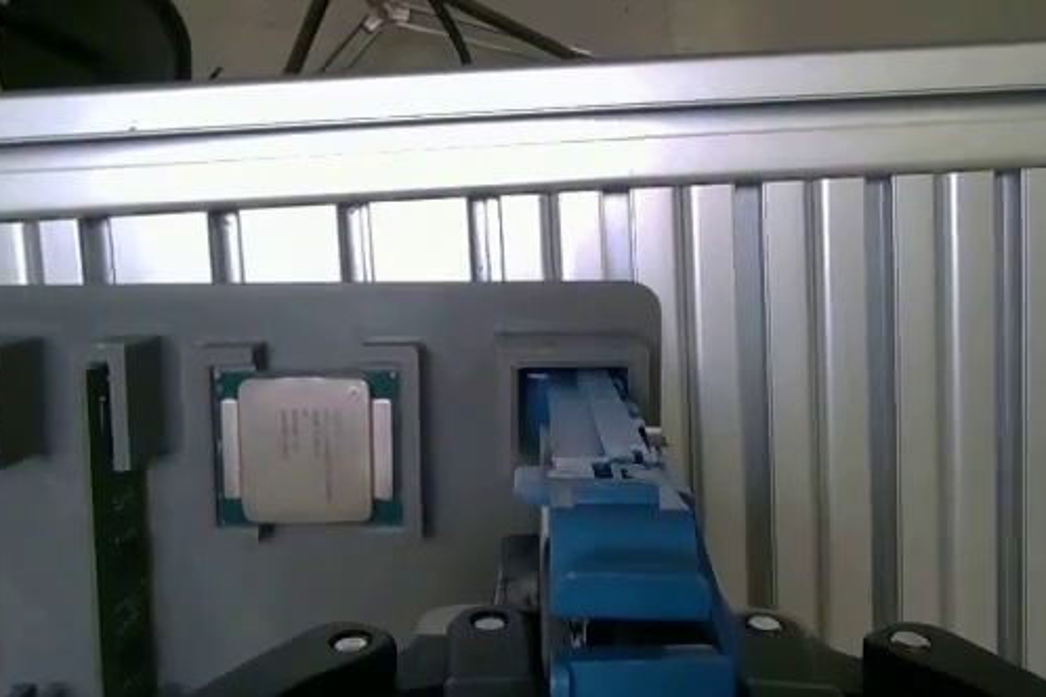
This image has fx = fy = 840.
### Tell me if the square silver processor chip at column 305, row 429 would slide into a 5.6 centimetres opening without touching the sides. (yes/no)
yes

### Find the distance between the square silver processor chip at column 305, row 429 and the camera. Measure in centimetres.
23.5

